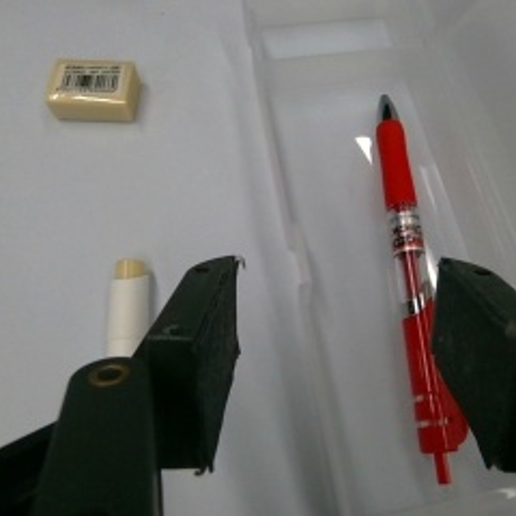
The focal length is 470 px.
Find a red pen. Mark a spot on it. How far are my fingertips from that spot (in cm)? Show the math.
Where the fingertips would meet: at (326, 285), depth ≈ 11.2 cm
Red pen: at (409, 282), depth ≈ 16.5 cm
Forward = object depth - fingertip depth = 16.5 - 11.2 = 5.3 cm
Right of the fingertips ≈ 3.4 cm
Down from the fingertips ≈ 0.2 cm
Straight-line distance = sqrt(forward^2 + right^2 + down^2) = sqrt(5.3^2 + 3.4^2 + 0.2^2) = 6.3 cm
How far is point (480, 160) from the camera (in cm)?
19.6
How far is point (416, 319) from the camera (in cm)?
15.9
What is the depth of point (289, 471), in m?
0.15
